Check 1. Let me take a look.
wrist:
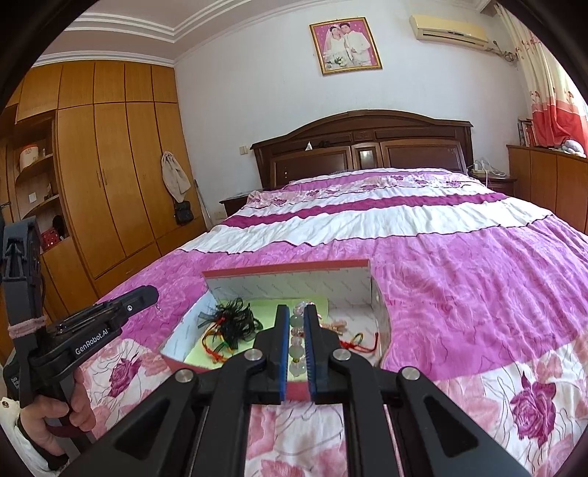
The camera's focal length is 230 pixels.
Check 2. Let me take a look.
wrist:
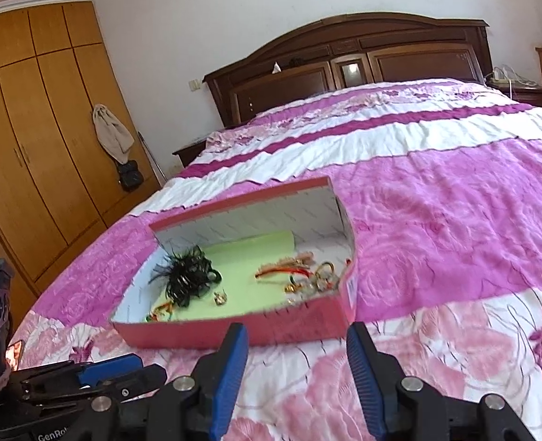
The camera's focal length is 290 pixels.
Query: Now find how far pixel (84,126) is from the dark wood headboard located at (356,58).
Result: 6.7 ft
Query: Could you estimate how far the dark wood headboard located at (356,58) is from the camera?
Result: 5.3 ft
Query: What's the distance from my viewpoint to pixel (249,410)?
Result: 0.6 ft
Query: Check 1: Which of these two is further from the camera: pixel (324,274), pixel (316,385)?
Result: Pixel (324,274)
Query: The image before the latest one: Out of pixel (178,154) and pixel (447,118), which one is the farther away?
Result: Pixel (178,154)
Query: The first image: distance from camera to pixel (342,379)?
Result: 0.2 ft
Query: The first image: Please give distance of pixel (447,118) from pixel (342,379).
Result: 7.3 ft
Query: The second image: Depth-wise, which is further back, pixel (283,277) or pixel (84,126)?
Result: Pixel (84,126)
